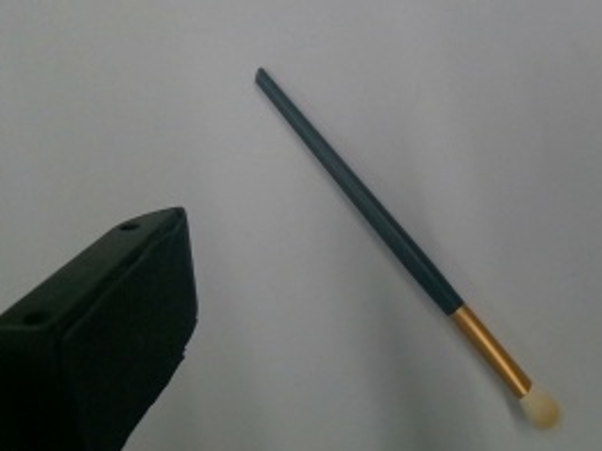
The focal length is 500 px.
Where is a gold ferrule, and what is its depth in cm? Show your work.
Pixel: (470, 326)
Opposite edges: (458, 311), (525, 392)
Size in pixels = √((525 - 458)² + (392 - 311)²) = 105 px
Real size ≈ 3.3 cm
Depth = focal length × real size / size in pixels = 500 × 3.3 / 105 = 15.7 cm
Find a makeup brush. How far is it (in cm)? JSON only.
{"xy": [539, 404], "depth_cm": 15.9}
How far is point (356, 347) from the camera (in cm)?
17.0
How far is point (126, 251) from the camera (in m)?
0.074
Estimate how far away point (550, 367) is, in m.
0.168
